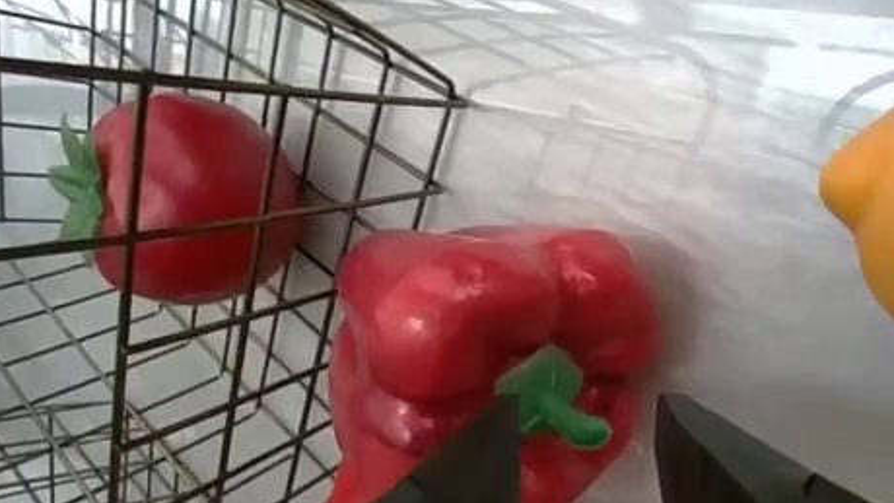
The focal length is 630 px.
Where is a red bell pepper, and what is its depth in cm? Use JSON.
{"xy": [496, 311], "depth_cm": 11.9}
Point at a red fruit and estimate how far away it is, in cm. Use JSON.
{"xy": [206, 144], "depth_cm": 17.9}
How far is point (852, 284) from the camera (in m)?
0.131
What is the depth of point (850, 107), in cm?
12.6
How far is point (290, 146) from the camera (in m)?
0.231
